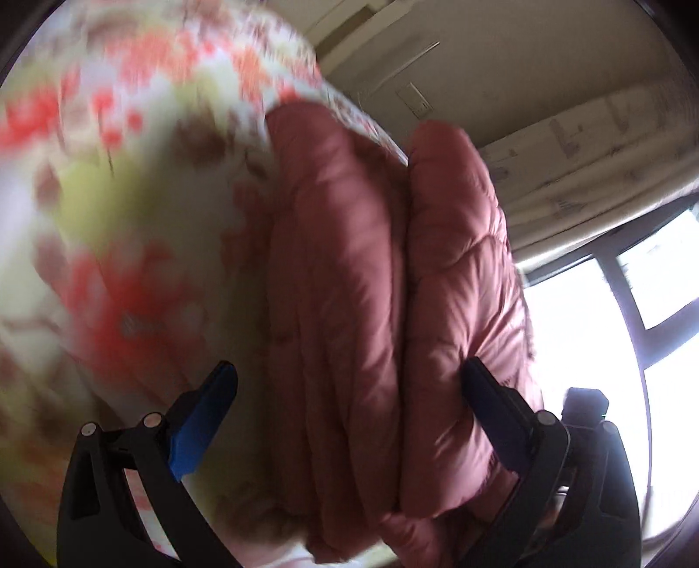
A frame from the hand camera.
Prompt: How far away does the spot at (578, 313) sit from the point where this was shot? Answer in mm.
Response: 940

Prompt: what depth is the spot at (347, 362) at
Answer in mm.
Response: 97

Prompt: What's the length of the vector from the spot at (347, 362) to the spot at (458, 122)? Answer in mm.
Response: 1367

